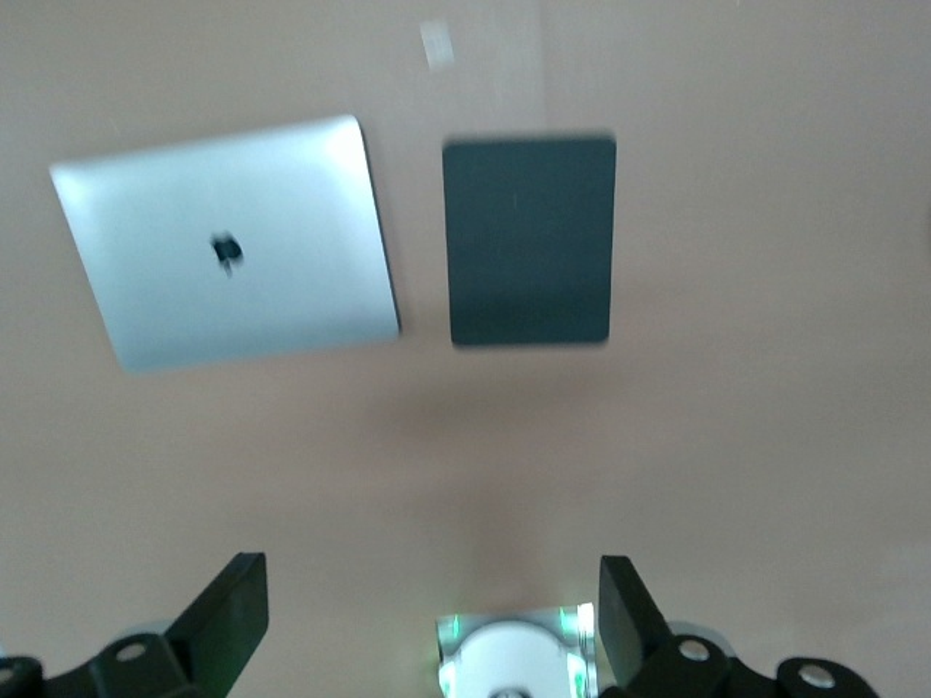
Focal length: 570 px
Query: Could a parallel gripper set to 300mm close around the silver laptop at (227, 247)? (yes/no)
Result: yes
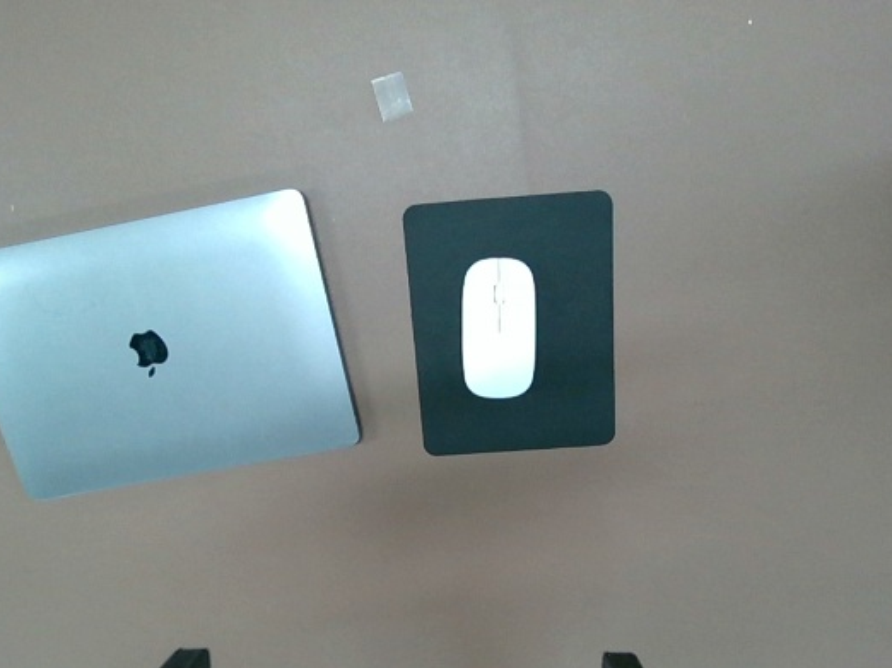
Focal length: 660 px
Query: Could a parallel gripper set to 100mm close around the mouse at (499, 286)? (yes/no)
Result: yes
